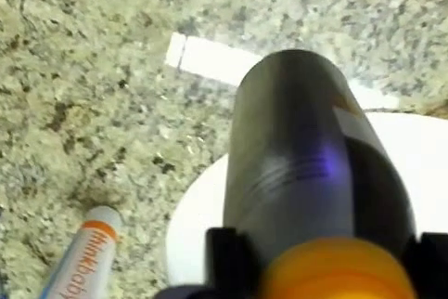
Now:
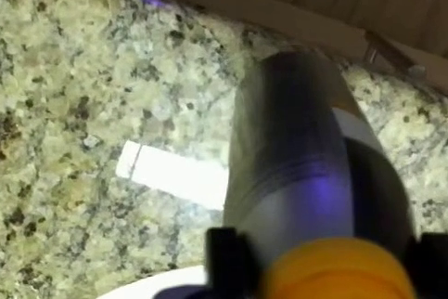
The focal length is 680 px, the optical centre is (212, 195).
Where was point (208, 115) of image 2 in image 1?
[326, 15]
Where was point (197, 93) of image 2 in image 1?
[319, 1]
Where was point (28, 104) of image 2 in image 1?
[204, 13]
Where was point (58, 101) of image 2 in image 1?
[225, 10]
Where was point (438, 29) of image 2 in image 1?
out of view
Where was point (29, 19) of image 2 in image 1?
out of view
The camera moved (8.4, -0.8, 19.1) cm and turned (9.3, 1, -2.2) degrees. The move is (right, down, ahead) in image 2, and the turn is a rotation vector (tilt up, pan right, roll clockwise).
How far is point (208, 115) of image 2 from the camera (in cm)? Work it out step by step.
In image 1: (326, 15)
Lens distortion: small
With the camera's turn undone = (326, 15) rotated by (-9.3, -1, 2.2) degrees = (315, 134)
Parallax in x = 315 - 208 = 107 px
Pixels from centre = 315 - 212 = 103 px
Depth = (focal length * move right - pixels from centre * move ahead) / parallax = (680 * 8.4 - 103 * 19.1) / 107 = (5712 - 1967.3) / 107 = 3744.7 / 107 = 35.0 cm
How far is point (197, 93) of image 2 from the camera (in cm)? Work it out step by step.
In image 1: (319, 1)
Lens distortion: small
With the camera's turn undone = (319, 1) rotated by (-9.3, -1, 2.2) degrees = (309, 120)
Parallax in x = 309 - 197 = 112 px
Pixels from centre = 309 - 212 = 97 px
Depth = (focal length * move right - pixels from centre * move ahead) / parallax = (680 * 8.4 - 97 * 19.1) / 112 = (5712 - 1852.7) / 112 = 3859.3 / 112 = 34.5 cm
